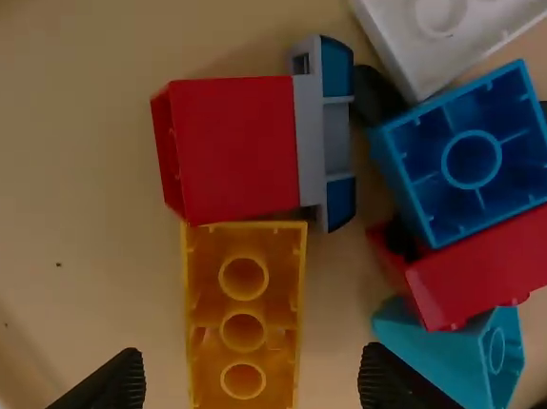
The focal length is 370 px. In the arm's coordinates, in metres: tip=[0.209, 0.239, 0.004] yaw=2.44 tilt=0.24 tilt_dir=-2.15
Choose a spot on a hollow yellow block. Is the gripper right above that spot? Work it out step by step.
Hollow yellow block: pixel (243, 404)
Going straight down, the gripper lands at: (254, 337)
Error right in the image ≈ -0.004 m
Error up in the image ≈ -0.025 m
Image right, in the arm's axes = (cos(yaw), sin(yaw)) = (cos(2.44), sin(2.44)) = (-0.764, 0.645)
Image up, in the arm's axes = (-sin(yaw), cos(yaw)) = (-0.645, -0.764)
Move = error right × image right + error up × image up = -0.004 × (-0.764, 0.645) + (-0.025) × (-0.645, -0.764) = (0.019, 0.017) m
Goal = tip + move = (0.209, 0.239) + (0.019, 0.017) = (0.228, 0.256) m
Distance to move = √(0.019² + 0.017²) = 0.025 m
Lined up (within 0.02 m)? 0.025 ≥ 0.02, so no
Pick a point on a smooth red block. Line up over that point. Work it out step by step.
Smooth red block: pixel (235, 147)
Going straight down, the gripper lands at: (254, 337)
Error right in the image ≈ -0.004 m
Error up in the image ≈ 0.054 m
Image right, in the arm's axes = (cos(yaw), sin(yaw)) = (cos(2.44), sin(2.44)) = (-0.764, 0.645)
Image up, in the arm's axes = (-sin(yaw), cos(yaw)) = (-0.645, -0.764)
Move = error right × image right + error up × image up = -0.004 × (-0.764, 0.645) + 0.054 × (-0.645, -0.764) = (-0.032, -0.044) m
Goal = tip + move = (0.209, 0.239) + (-0.032, -0.044) = (0.177, 0.195) m
Distance to move = √((-0.032)² + (-0.044)²) = 0.054 m
Lined up to begin with (within 0.02 m)? 0.054 ≥ 0.02, so no
